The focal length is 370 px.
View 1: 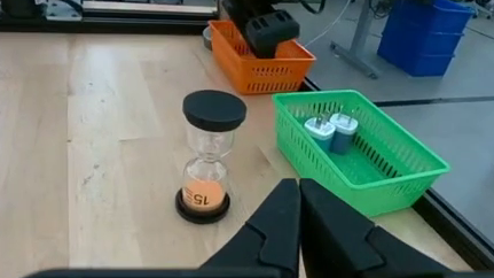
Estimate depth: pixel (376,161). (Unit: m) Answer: 0.404
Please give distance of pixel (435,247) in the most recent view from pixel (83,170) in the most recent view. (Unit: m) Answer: 0.326
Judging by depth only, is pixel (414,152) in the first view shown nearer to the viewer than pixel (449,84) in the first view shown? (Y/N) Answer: Y.
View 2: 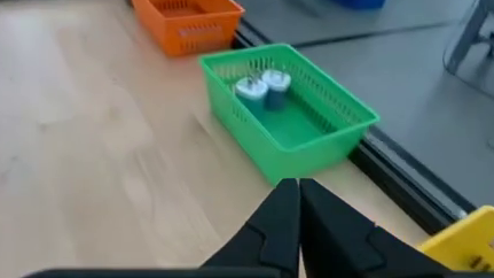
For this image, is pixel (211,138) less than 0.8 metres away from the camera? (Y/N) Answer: Y.
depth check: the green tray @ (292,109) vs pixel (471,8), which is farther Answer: pixel (471,8)
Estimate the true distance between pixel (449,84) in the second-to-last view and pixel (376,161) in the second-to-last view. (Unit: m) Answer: 3.374
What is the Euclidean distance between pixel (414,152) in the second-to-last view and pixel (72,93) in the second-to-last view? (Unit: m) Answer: 0.401
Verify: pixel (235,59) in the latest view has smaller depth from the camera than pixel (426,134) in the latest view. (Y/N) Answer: Y.
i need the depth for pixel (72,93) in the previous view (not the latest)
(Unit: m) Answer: 0.464
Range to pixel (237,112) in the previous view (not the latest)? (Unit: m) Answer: 0.271
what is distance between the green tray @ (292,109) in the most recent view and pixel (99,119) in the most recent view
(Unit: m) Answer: 0.202
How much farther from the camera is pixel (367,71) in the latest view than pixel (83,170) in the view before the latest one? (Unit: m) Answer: 1.920
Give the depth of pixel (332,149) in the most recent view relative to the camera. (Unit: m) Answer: 0.331
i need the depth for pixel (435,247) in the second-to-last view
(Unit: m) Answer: 0.321
